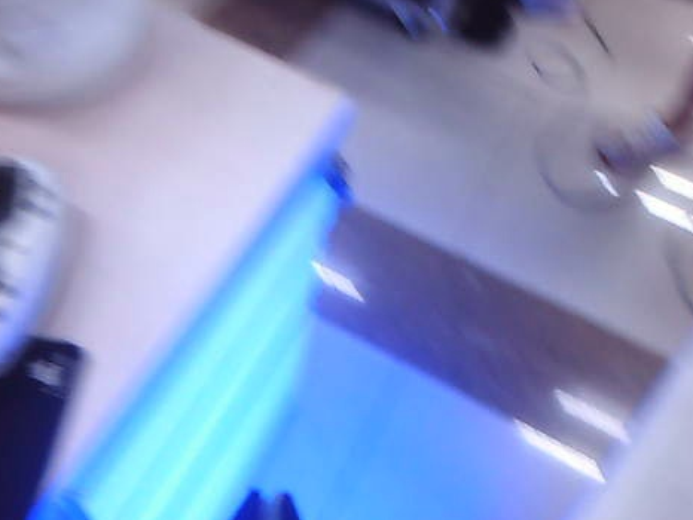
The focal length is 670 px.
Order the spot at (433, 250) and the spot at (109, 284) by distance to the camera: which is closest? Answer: Looks like the spot at (109, 284).
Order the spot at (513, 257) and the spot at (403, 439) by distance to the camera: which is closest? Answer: Looks like the spot at (403, 439).
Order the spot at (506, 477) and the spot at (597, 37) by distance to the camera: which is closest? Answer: Looks like the spot at (506, 477).
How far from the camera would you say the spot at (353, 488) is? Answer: Its depth is about 123 cm.
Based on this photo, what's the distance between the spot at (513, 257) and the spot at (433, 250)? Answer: That's roughly 19 cm.
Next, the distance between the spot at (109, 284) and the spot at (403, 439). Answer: They're about 88 cm apart.
